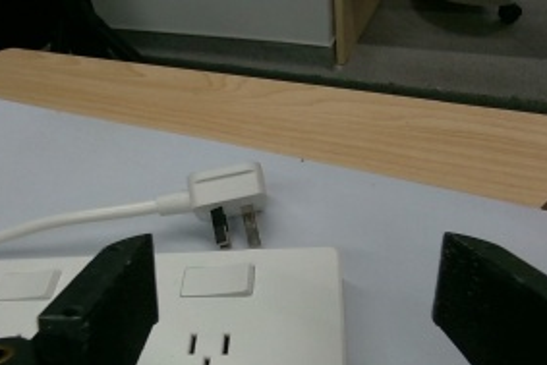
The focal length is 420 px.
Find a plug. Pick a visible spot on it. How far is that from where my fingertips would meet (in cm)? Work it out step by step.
Where the fingertips would meet: pixel (291, 255), depth ~ 11.2 cm
Plug: pixel (227, 190), depth ~ 19.0 cm
Forward = object depth - fingertip depth = 19.0 - 11.2 = 7.8 cm
Right of the fingertips ~ -2.3 cm
Down from the fingertips ~ -2.5 cm
Distance = sqrt(forward**2 + right**2 + down**2) = sqrt(7.8**2 + (-2.3)**2 + (-2.5)**2) = 8.5 cm
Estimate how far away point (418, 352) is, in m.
0.164
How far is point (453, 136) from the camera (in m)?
0.263
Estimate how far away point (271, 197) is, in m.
0.227
